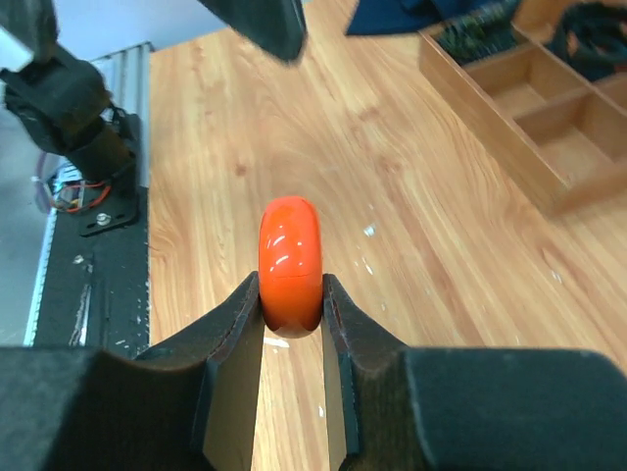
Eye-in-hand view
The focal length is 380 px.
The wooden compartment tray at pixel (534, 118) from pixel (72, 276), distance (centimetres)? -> about 49.1 cm
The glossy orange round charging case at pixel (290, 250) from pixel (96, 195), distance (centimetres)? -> about 42.3 cm
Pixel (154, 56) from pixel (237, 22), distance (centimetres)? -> about 57.6 cm
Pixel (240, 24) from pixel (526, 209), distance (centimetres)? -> about 30.5 cm
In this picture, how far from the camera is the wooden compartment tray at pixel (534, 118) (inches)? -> about 14.0 in
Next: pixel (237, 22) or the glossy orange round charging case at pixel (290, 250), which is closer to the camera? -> the glossy orange round charging case at pixel (290, 250)
